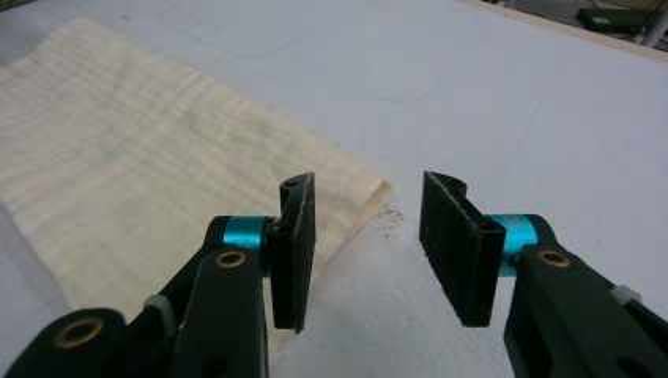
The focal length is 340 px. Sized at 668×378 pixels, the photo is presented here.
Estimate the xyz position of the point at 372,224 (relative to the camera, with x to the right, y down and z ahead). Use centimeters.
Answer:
(2.1, 1.9, 18.4)

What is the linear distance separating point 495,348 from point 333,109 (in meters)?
0.17

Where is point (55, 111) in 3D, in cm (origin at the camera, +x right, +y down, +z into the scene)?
(-19.6, -5.5, 24.0)

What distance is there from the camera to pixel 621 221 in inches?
7.40

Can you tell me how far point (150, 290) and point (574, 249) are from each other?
0.691ft

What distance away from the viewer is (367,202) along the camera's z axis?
0.18 metres

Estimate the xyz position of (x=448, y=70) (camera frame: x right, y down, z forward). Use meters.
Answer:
(0.094, -0.098, 0.282)

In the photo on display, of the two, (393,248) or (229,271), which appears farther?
(393,248)

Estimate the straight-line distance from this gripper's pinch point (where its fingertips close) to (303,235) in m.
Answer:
0.04

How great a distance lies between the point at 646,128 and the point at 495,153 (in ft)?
0.39

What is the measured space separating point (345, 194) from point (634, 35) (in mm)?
2151

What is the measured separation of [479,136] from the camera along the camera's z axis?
23.0 centimetres

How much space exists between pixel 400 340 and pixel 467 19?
0.32 m

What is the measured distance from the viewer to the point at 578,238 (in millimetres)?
180

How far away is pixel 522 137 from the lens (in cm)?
23.0

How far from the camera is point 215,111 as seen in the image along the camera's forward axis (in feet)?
0.79

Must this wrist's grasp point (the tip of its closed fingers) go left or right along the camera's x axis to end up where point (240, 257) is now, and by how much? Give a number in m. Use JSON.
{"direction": "left", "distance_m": 0.028}

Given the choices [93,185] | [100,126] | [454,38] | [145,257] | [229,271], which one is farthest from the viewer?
[454,38]

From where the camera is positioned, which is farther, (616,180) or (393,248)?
(616,180)

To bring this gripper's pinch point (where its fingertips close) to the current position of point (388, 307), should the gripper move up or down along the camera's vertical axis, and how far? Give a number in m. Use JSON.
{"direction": "down", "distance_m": 0.048}

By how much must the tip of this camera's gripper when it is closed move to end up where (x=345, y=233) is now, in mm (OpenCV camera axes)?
(-3, 17, 64)

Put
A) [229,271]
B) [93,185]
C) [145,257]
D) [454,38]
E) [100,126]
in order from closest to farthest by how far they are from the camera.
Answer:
1. [229,271]
2. [145,257]
3. [93,185]
4. [100,126]
5. [454,38]

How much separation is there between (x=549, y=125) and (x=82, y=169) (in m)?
0.31

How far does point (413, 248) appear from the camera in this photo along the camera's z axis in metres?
0.17

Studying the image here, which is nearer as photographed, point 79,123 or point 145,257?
point 145,257

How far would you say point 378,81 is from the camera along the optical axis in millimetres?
269

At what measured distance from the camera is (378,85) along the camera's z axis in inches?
10.44
